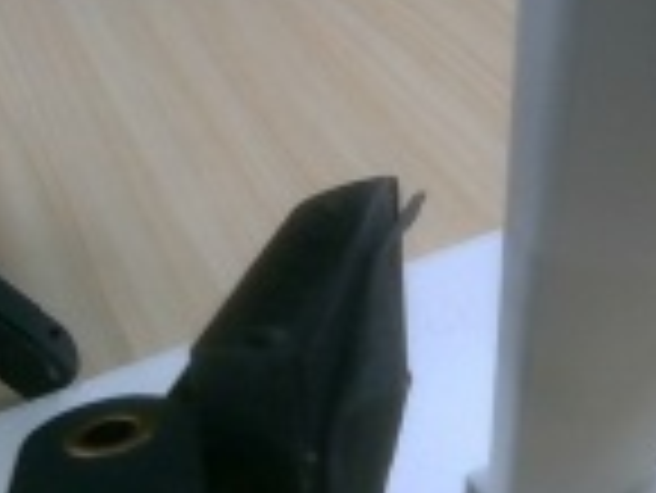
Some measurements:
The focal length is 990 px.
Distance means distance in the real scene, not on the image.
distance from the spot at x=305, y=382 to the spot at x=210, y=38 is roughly 34.6cm
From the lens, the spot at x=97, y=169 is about 35.1cm away.
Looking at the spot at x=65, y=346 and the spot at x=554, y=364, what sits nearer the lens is the spot at x=554, y=364.
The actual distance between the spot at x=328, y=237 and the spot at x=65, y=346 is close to 19.1cm.
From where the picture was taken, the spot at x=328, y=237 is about 8.8cm away.
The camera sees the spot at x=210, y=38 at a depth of 40.2cm.
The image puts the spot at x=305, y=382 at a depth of 7.2cm.
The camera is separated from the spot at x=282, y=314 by 7.6cm.
